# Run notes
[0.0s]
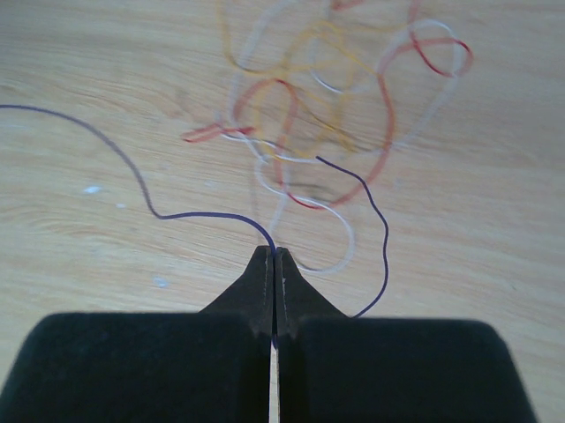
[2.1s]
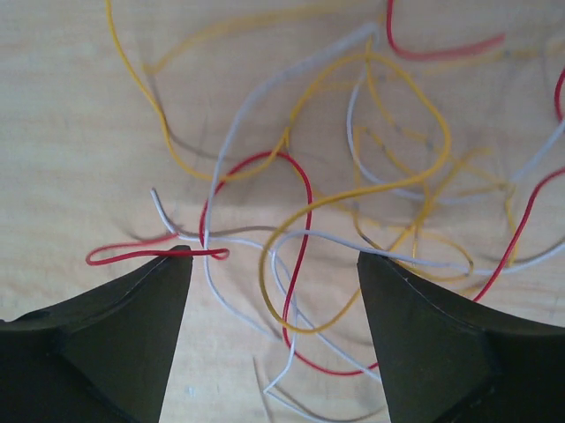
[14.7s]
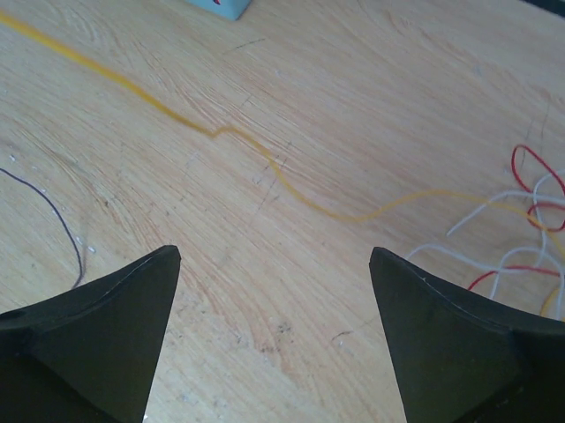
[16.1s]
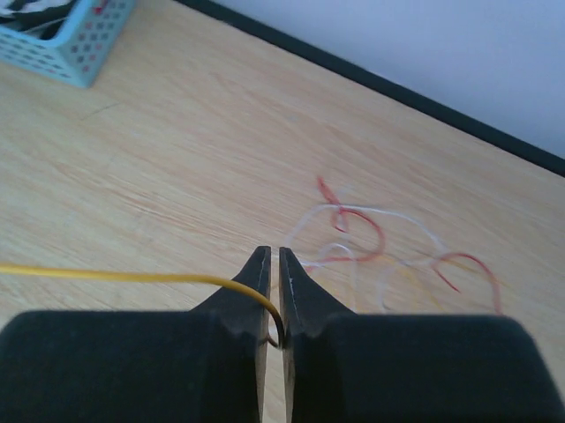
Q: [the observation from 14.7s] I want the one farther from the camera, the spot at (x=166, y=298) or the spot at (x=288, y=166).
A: the spot at (x=288, y=166)
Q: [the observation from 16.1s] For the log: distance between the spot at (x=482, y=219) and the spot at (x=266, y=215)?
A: 9.7 in
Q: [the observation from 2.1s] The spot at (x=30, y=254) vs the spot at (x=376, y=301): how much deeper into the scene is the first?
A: 2.6 in
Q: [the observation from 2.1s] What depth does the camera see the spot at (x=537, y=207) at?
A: 6.6 in
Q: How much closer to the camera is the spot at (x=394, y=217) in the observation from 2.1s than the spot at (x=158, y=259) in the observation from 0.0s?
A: 6.5 in
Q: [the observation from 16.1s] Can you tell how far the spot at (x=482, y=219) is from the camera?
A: 15.5 in
